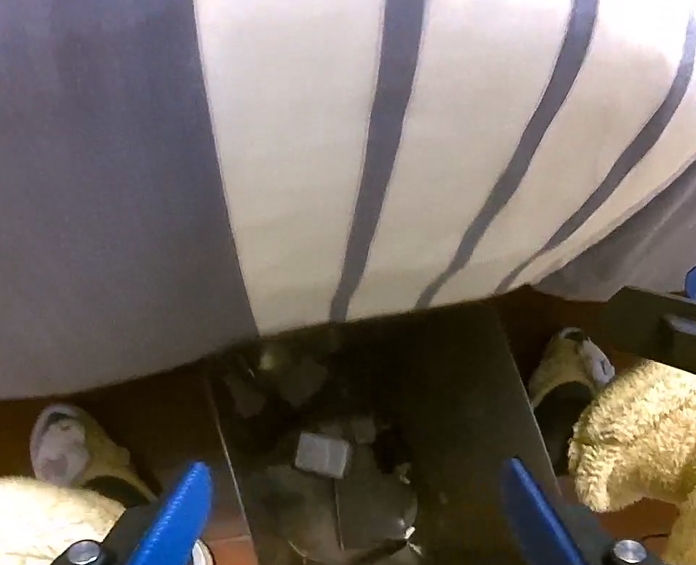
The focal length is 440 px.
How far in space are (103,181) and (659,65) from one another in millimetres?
176

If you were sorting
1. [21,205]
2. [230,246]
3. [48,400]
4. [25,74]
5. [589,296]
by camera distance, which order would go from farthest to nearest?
[48,400]
[589,296]
[230,246]
[21,205]
[25,74]

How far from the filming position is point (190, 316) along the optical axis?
0.20m

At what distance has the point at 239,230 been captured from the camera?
0.488 feet

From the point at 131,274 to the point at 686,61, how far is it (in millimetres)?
216

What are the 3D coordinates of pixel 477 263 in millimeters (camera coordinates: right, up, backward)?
(65, 11, -218)

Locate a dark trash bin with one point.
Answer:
(467, 401)

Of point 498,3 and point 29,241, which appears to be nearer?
point 498,3

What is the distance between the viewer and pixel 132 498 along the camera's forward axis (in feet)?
1.05

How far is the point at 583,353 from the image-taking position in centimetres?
47.6

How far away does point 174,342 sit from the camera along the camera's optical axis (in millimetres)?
220

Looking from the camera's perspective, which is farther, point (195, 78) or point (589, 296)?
point (589, 296)

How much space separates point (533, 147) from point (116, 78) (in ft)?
0.42

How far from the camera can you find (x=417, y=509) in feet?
1.32

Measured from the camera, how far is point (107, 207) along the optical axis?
11.8 cm

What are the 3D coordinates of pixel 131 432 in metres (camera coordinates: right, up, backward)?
(-0.227, -0.149, -0.404)

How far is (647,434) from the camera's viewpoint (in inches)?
11.90

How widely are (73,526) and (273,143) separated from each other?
0.24 metres
